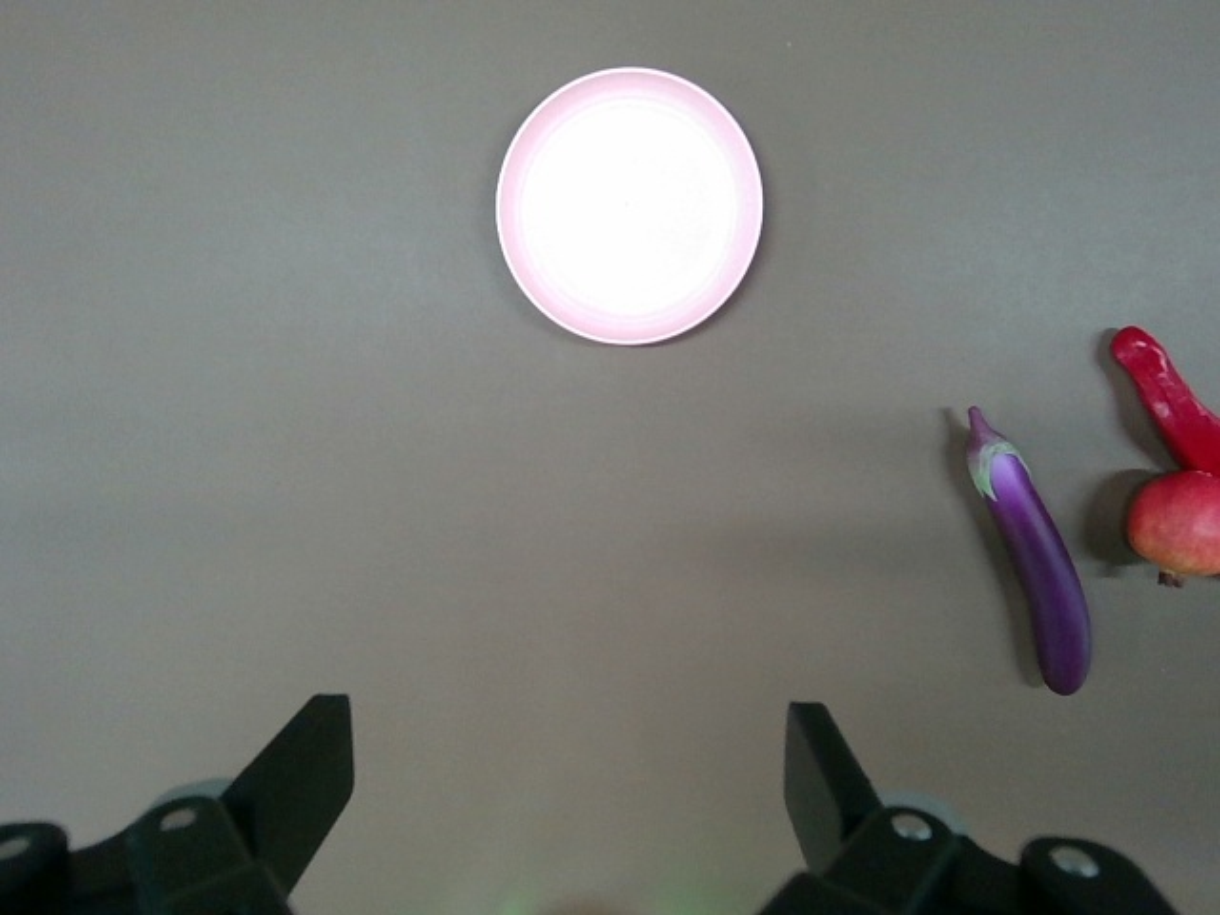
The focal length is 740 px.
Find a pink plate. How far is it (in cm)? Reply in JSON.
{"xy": [630, 195], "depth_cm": 55.9}
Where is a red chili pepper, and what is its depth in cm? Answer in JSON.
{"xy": [1188, 427], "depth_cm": 55.1}
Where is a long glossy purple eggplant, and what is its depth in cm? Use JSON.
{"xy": [1049, 576], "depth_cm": 56.6}
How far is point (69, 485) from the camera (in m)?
0.631
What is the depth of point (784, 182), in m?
0.557
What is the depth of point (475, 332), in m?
0.590
